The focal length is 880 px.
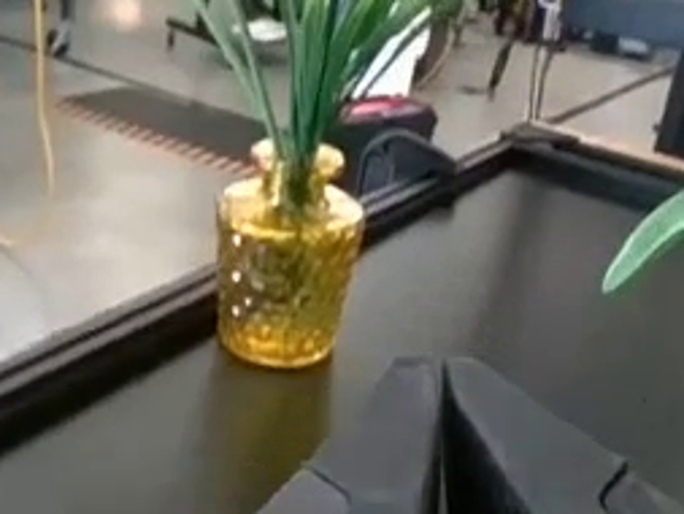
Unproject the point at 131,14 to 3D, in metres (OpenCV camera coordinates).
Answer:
(-1.274, -1.466, 5.298)

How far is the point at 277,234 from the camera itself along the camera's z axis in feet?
1.331

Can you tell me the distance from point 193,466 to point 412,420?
0.289 metres

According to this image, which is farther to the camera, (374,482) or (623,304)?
(623,304)

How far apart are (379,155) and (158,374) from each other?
0.343 meters

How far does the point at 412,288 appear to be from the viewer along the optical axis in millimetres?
537

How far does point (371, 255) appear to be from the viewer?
0.572 metres

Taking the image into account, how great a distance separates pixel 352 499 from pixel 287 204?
34.9 centimetres

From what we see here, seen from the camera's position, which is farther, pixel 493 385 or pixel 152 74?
pixel 152 74

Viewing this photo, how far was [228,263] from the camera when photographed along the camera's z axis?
422mm

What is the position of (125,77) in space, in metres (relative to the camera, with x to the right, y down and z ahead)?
(-1.021, -0.851, 4.149)

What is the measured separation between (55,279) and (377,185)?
1766 mm

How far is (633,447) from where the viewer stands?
0.408m

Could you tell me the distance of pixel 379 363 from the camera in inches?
17.72

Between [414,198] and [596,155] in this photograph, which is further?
[596,155]

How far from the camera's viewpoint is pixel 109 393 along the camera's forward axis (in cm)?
39.5

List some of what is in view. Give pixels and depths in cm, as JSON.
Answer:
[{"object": "yellow vase", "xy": [290, 277], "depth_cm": 41.3}]

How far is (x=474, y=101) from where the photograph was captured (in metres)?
4.560
